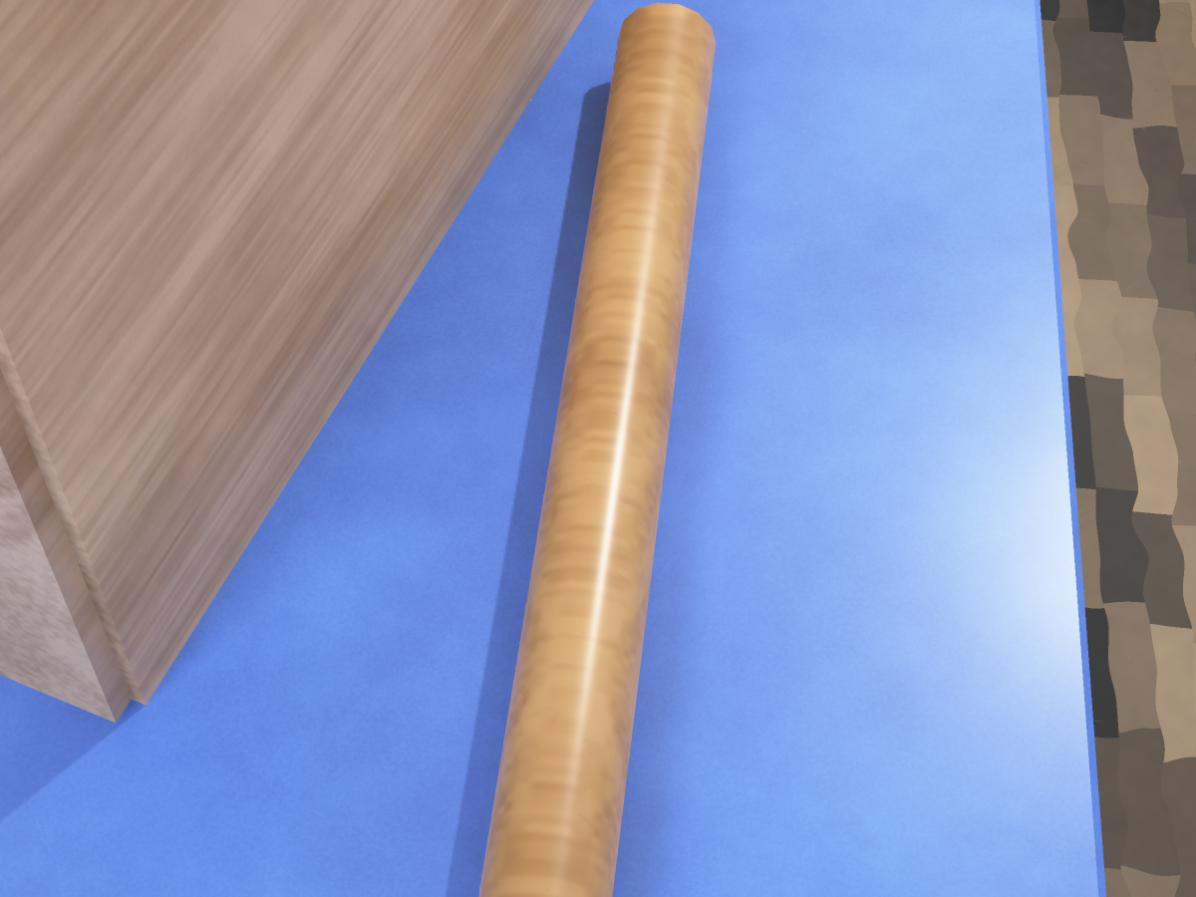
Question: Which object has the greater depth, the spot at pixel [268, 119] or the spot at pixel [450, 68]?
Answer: The spot at pixel [450, 68].

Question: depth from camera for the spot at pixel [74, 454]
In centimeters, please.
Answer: 34.4 cm.

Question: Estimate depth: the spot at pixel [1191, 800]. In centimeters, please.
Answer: 128.5 cm.

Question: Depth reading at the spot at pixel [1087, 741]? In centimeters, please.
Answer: 40.6 cm.

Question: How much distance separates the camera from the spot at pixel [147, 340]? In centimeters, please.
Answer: 35.6 cm.

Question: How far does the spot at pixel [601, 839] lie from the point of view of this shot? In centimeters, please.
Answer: 37.0 cm.

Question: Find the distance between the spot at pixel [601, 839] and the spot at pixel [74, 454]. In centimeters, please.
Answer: 12.0 cm.

